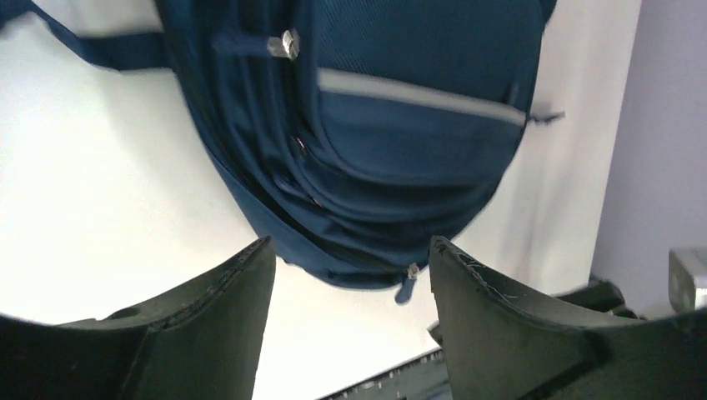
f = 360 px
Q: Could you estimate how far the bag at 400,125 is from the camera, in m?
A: 0.222 m
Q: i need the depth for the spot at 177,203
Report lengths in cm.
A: 24.1 cm
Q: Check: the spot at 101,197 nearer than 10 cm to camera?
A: no
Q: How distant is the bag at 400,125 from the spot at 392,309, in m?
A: 0.233 m
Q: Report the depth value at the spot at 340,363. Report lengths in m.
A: 0.357 m
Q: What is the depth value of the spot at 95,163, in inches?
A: 8.3 in
